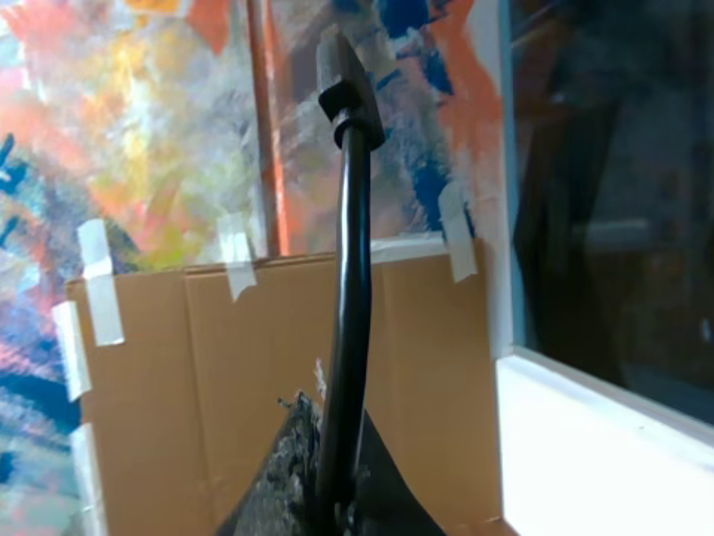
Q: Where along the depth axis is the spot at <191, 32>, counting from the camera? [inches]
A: 33.8 in
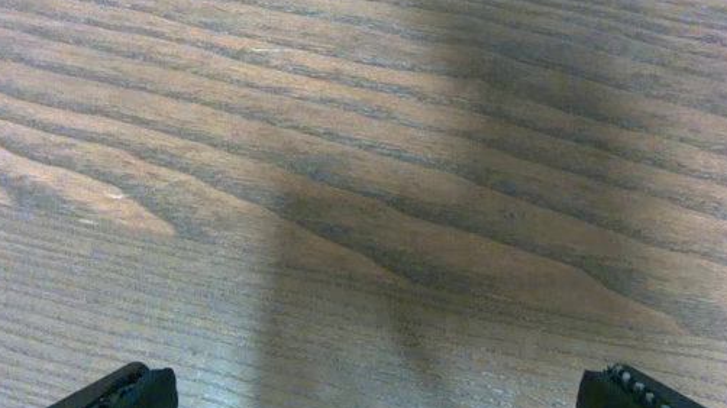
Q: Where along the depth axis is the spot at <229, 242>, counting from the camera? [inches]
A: 6.1 in
